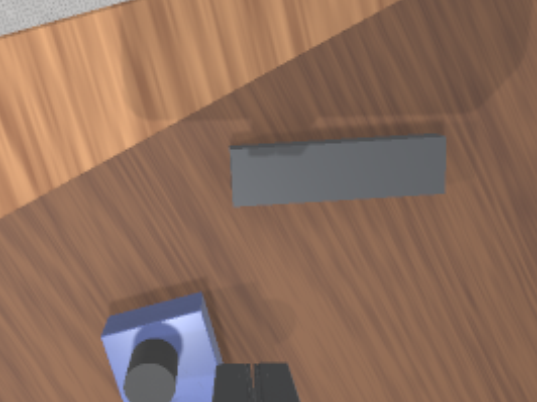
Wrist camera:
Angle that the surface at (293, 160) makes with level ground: 0 deg
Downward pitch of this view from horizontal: 74 deg
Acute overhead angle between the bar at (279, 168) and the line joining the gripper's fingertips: 2 deg
